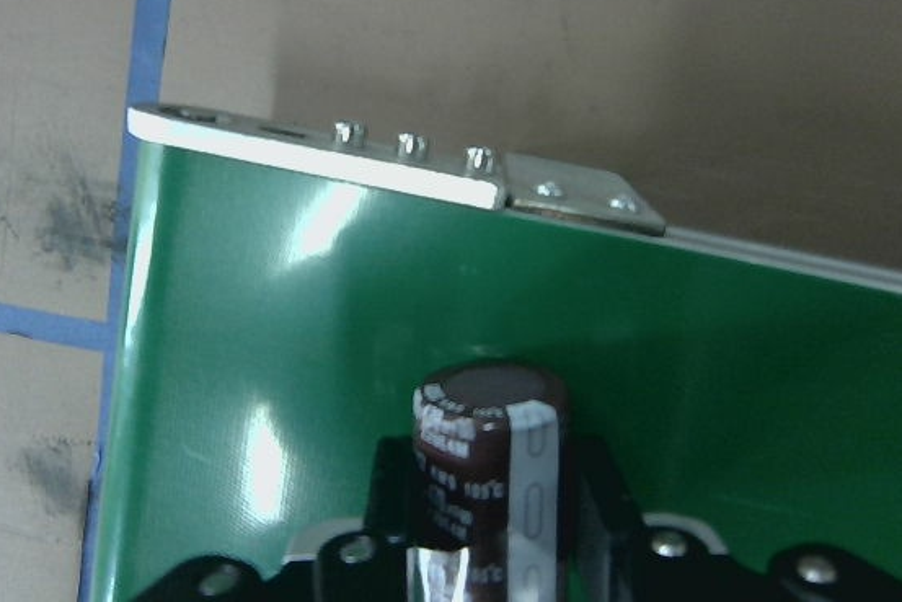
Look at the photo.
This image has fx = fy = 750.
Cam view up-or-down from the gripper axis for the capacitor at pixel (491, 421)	up
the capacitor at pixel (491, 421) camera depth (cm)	13.7
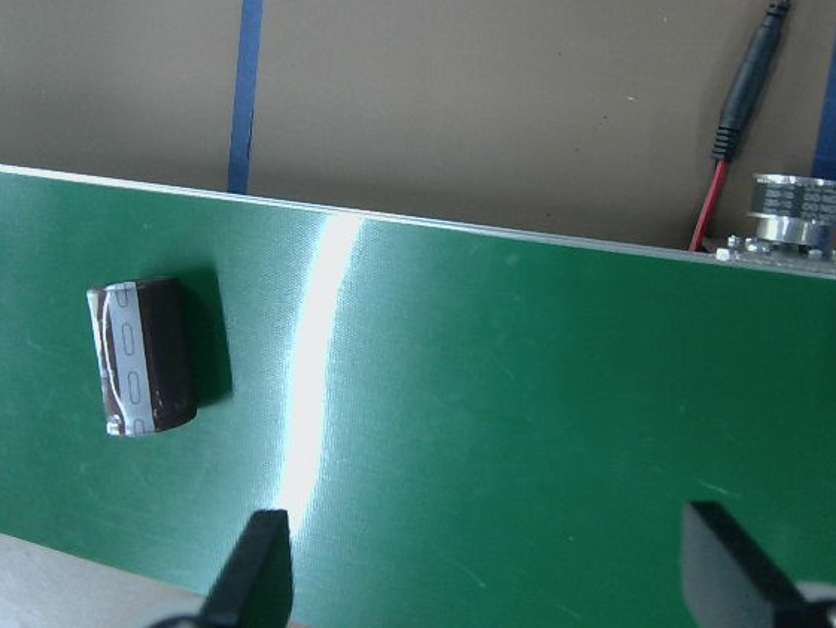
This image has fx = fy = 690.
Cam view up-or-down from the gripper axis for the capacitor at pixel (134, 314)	up
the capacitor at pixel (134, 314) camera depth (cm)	23.8
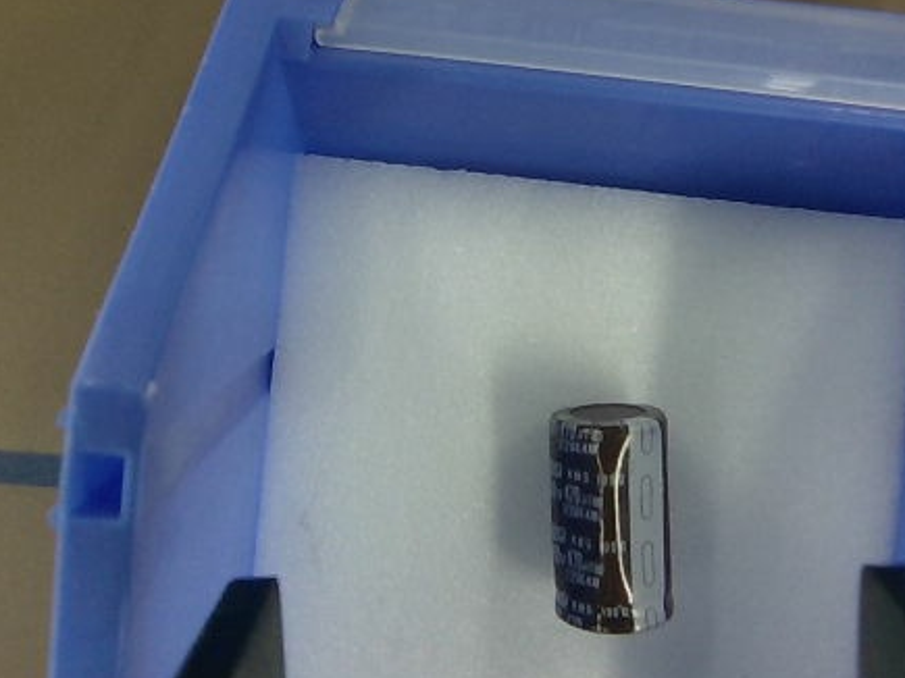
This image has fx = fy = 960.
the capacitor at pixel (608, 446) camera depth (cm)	24.0
